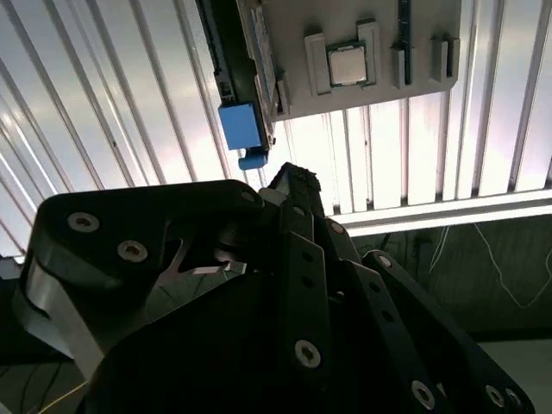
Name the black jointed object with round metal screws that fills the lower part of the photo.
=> A robot gripper
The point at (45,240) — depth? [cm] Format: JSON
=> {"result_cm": 6.7}
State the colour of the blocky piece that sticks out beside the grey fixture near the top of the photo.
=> The blocky piece is blue.
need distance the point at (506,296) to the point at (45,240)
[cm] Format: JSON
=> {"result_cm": 192.2}
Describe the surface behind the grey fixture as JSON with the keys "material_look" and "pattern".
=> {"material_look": "shiny, silvery metal", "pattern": "parallel grooves"}
